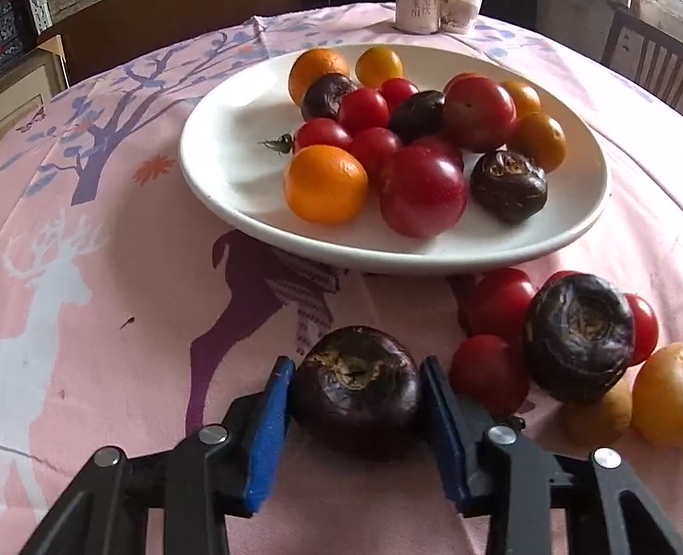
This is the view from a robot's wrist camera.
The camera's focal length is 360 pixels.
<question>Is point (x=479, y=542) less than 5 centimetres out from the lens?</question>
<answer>Nope</answer>
